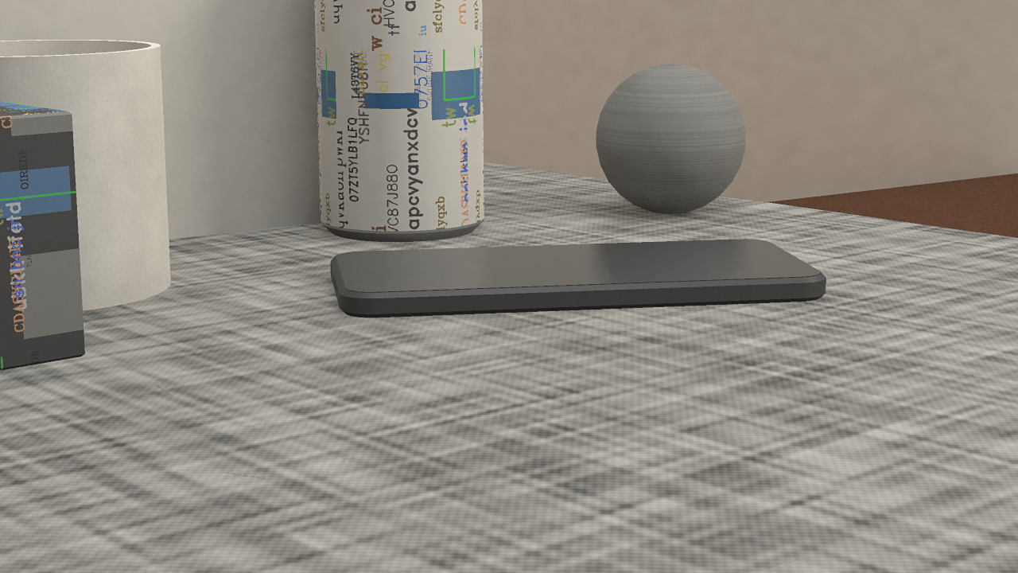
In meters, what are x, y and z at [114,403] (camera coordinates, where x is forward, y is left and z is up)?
(0.460, 0.102, -0.030)

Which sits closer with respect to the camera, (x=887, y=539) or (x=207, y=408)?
(x=887, y=539)

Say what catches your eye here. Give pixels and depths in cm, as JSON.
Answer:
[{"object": "ball", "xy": [670, 138], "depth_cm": 72.3}]

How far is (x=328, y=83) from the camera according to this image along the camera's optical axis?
692mm

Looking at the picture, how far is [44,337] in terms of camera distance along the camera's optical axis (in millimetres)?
501

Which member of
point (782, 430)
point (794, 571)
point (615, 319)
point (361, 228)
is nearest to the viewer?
point (794, 571)

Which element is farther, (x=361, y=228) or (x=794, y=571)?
(x=361, y=228)

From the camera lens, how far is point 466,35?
2.261 ft

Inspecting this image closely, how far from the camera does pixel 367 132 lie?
2.246 feet

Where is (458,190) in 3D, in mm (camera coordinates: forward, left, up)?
(697, 20, 37)

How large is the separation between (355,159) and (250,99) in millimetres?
58

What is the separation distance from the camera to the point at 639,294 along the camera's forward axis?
0.569m

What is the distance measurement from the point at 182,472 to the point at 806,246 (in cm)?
34.1

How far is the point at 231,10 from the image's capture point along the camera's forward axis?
27.74 inches

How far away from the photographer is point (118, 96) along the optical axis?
571 mm

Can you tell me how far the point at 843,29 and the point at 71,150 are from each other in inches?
188.12

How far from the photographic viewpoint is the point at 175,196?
704 millimetres

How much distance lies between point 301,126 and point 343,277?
164 mm
